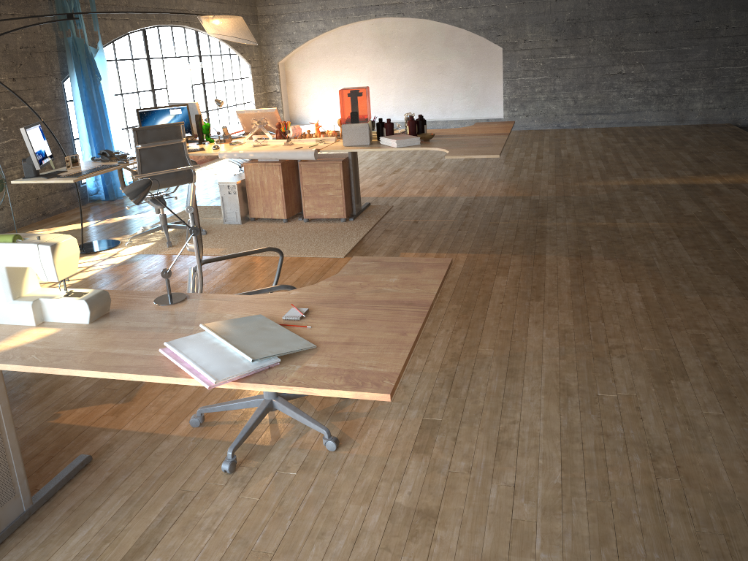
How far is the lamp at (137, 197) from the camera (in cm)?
206.7
